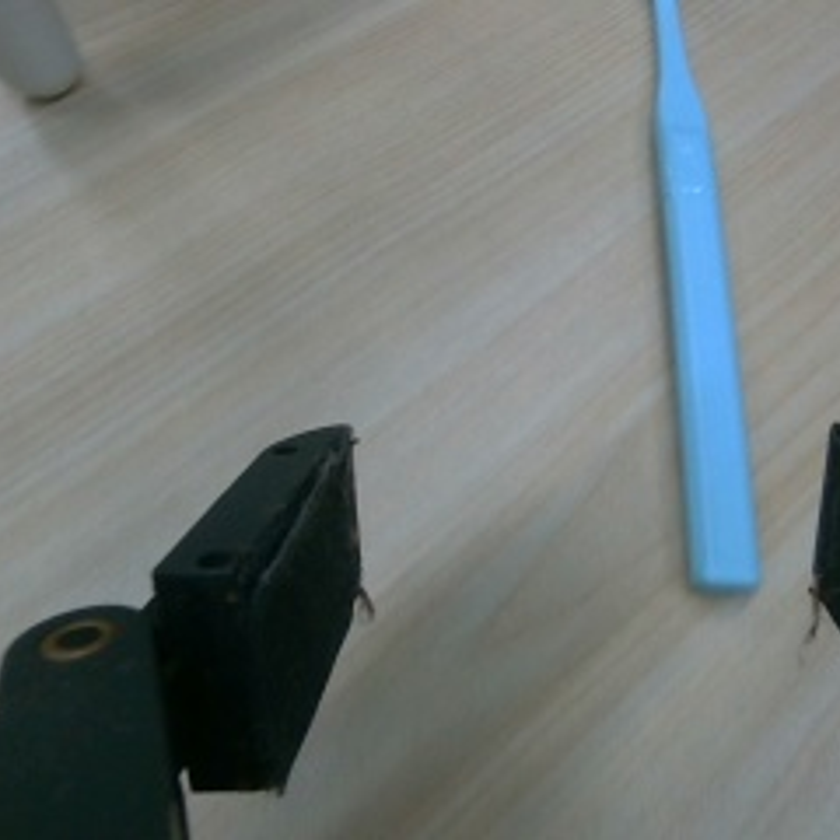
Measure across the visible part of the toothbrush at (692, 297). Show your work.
Actual size ≈ 1.3 cm
Opposite edges: (666, 300), (729, 295)
Size in pixels = √((729 - 666)² + (300 - 295)²) = 63 px
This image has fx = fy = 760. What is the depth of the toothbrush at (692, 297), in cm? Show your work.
Distance from the camera = focal length · actual size / size in pixels = 760 · 1.3 / 63 = 15.7 cm
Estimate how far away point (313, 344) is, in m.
0.145
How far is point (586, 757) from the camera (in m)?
0.122
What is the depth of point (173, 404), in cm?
13.7
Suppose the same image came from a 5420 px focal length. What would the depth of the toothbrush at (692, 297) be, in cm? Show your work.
Distance from the camera = focal length · actual size / size in pixels = 5420 · 1.3 / 63 = 111.8 cm
